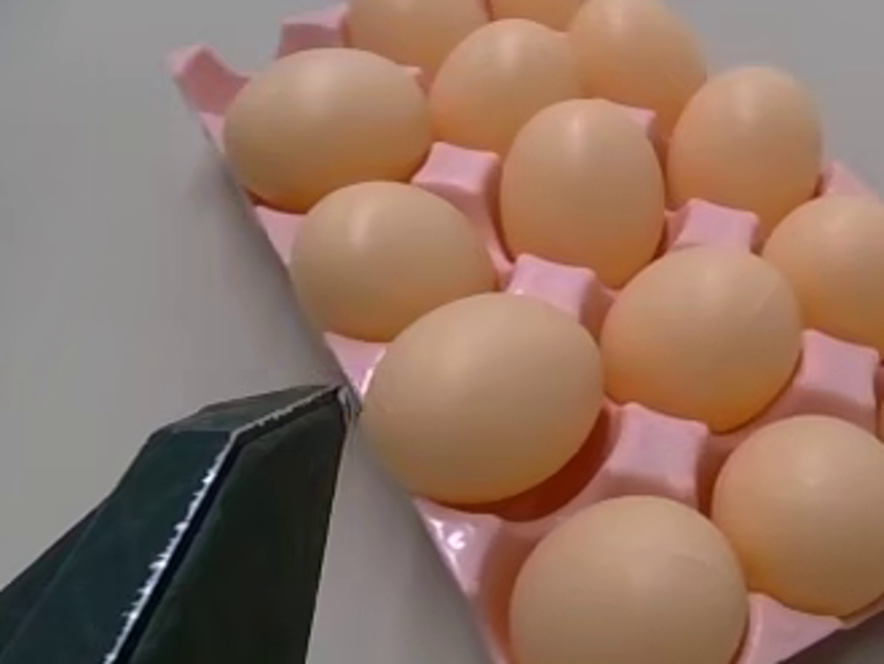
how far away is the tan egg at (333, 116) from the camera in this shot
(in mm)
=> I'd say 255mm.
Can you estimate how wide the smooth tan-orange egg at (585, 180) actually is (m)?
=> That'd be about 0.040m.
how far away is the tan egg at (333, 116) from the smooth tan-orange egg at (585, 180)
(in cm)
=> Estimated: 6.4cm.
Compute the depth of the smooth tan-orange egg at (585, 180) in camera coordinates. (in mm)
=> 245mm.
